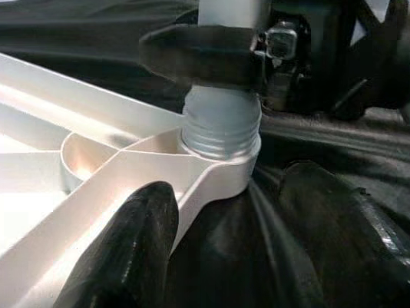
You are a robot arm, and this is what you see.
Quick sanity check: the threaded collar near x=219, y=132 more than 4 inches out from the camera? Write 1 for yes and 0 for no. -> 1
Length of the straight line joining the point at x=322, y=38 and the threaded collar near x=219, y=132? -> 2.8 inches
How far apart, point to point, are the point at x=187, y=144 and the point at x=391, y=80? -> 4.2 inches
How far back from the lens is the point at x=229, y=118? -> 6.7 inches
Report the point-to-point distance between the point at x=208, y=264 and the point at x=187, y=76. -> 3.9 inches
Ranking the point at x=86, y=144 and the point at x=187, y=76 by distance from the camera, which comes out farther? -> the point at x=86, y=144
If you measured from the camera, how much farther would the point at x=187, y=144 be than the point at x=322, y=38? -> 2.4 inches
